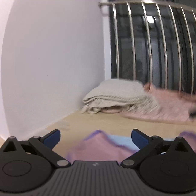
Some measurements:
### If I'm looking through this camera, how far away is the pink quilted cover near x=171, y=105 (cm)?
48 centimetres.

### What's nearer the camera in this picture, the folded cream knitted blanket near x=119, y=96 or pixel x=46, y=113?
Pixel x=46, y=113.

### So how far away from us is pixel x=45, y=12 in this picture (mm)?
273 millimetres.

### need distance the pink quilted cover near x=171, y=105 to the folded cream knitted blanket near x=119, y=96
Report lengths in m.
0.28 metres.

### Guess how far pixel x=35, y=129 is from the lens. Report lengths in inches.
12 inches.

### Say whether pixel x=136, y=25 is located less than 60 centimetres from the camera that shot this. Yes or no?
No.

